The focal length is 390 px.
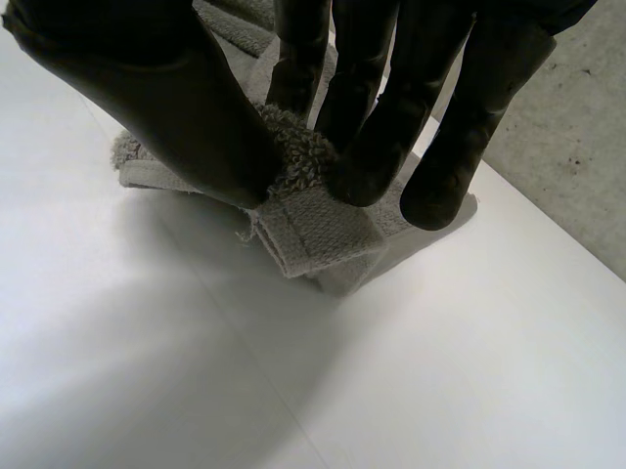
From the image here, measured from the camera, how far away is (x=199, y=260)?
0.30m

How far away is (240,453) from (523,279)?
357 mm

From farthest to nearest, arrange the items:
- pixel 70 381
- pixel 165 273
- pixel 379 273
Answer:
pixel 379 273
pixel 165 273
pixel 70 381

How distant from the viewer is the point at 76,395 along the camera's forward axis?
0.23 meters

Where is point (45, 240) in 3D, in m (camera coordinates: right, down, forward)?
(-0.186, 0.007, 0.268)

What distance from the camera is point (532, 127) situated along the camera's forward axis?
1.811 feet

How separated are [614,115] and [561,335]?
0.30 meters

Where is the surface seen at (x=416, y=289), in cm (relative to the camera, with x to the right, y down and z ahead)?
(10.1, 5.5, 36.5)

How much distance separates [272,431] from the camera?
0.826ft

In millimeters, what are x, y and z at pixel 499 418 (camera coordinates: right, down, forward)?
(157, 155, 316)

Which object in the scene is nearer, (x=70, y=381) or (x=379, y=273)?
(x=70, y=381)

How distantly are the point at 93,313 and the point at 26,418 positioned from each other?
0.07 meters

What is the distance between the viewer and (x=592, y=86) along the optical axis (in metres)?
0.50

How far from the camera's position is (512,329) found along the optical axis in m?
0.38

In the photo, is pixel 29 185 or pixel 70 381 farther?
pixel 29 185

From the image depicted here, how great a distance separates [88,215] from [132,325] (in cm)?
9.6

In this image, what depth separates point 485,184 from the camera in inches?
21.61

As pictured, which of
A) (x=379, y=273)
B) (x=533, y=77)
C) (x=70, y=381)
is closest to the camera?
(x=70, y=381)

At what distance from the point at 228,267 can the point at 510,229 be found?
0.37 meters

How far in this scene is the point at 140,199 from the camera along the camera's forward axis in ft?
1.03

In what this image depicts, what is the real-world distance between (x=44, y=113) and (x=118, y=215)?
0.408 ft

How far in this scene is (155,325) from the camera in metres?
0.26
